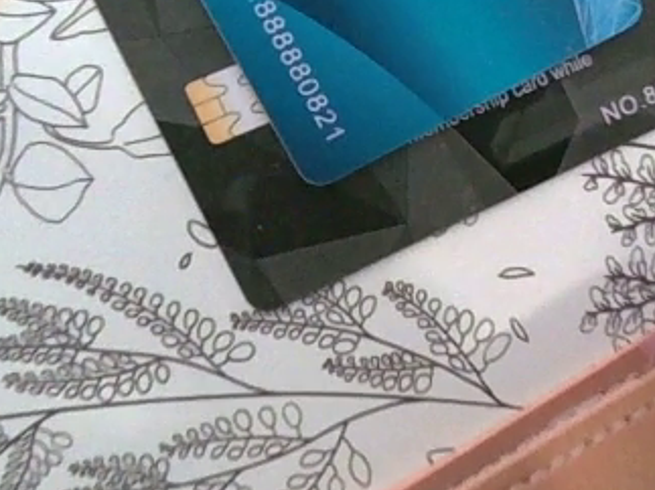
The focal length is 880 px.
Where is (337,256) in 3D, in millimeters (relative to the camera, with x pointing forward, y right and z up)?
(120, 2, -2)

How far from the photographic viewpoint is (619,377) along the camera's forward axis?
0.118 meters

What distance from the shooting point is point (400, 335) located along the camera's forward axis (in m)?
0.121

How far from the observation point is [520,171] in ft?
0.397

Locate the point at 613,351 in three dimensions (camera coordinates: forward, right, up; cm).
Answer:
(12.2, 4.1, -1.5)

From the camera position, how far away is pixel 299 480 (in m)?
0.120

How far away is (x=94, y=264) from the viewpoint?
119mm

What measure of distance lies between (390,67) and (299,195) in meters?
0.021

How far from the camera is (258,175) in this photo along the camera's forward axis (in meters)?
0.119

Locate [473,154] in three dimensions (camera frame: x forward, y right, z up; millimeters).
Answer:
(121, 20, 12)

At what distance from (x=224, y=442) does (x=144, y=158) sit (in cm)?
3.8

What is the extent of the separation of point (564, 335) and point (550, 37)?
42mm

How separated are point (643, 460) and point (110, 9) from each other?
8.8 centimetres

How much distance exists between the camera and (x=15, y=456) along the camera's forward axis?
11.9 centimetres

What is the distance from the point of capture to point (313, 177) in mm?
118

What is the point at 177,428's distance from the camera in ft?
0.392

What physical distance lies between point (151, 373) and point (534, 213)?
5.5cm

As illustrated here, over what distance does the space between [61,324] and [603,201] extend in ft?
0.240
